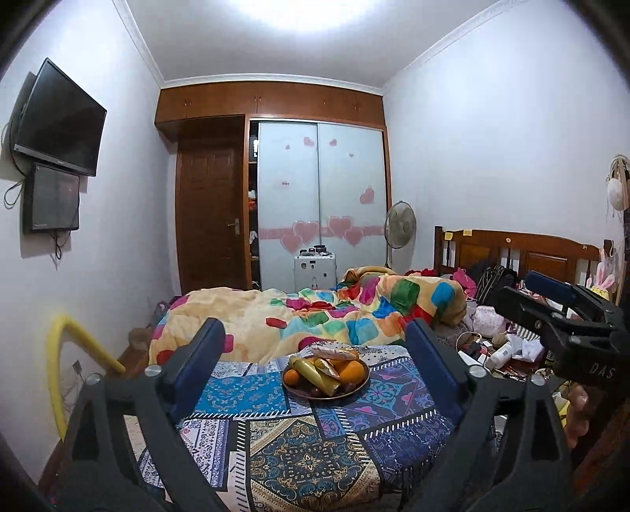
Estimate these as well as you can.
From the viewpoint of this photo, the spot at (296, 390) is 0.43 metres away.
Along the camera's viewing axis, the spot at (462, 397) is 0.07 metres out.
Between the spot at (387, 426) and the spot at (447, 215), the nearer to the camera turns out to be the spot at (387, 426).
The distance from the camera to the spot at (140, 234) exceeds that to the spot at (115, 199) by 0.46 metres.
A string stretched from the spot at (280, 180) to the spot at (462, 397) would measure 2.36 metres.
